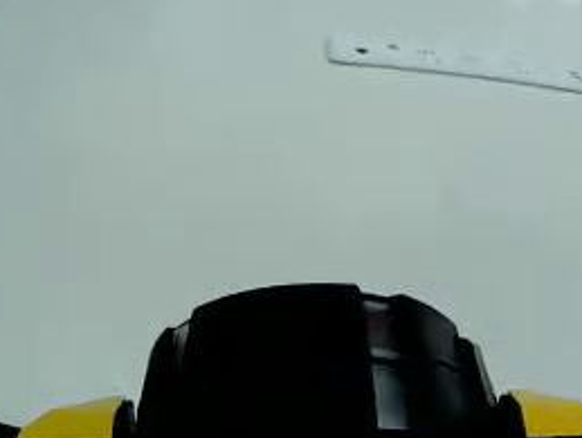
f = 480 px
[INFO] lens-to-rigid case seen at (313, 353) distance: 0.082 m
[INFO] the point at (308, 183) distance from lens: 0.252 m
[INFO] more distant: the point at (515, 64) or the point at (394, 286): the point at (515, 64)
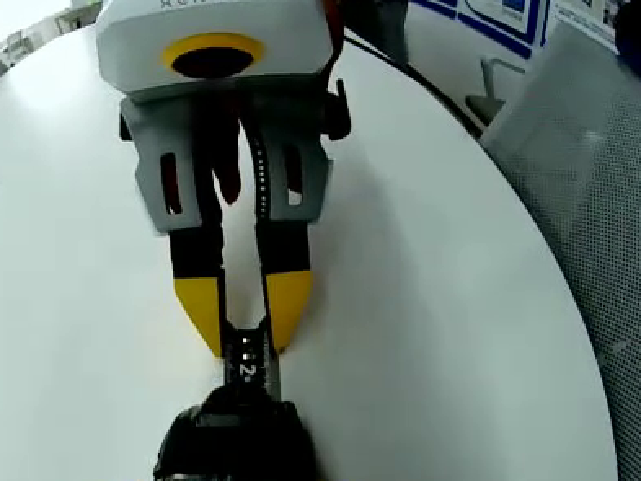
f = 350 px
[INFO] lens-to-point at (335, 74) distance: 0.452 m
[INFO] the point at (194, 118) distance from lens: 0.139 m
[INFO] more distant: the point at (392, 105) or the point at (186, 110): the point at (392, 105)
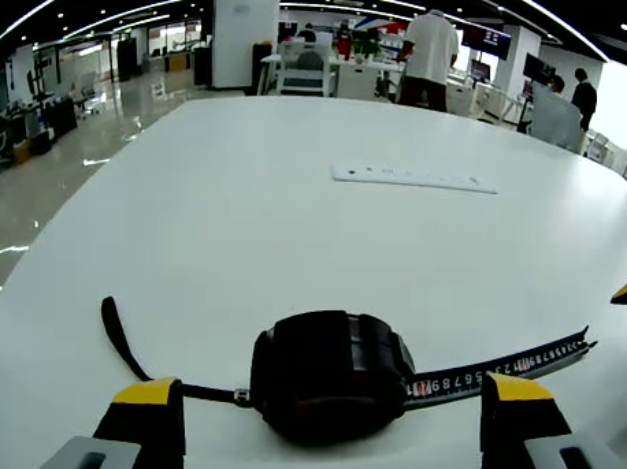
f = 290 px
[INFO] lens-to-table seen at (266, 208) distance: 0.347 m
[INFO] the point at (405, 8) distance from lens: 5.111 m
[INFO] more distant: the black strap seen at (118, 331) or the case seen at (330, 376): the black strap
